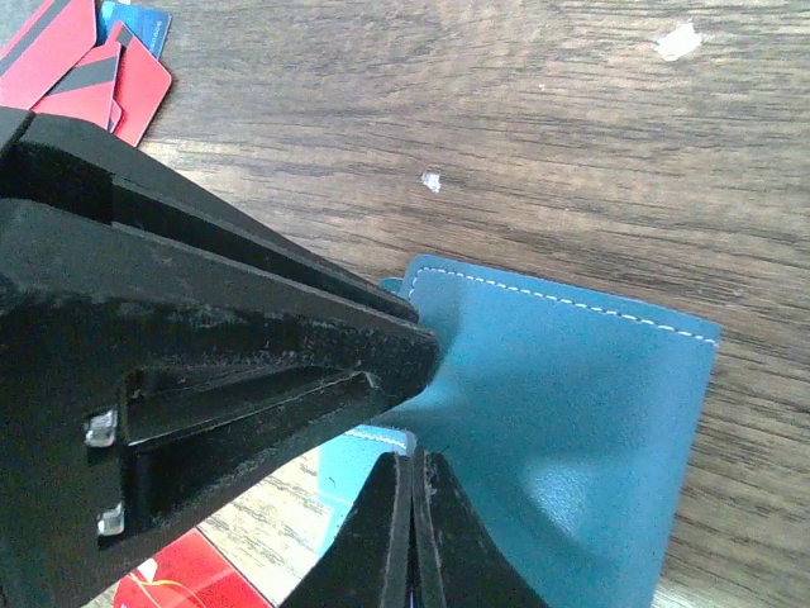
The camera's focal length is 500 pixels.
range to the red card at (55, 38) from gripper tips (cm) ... 27.6
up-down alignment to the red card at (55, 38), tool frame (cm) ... up 8.8
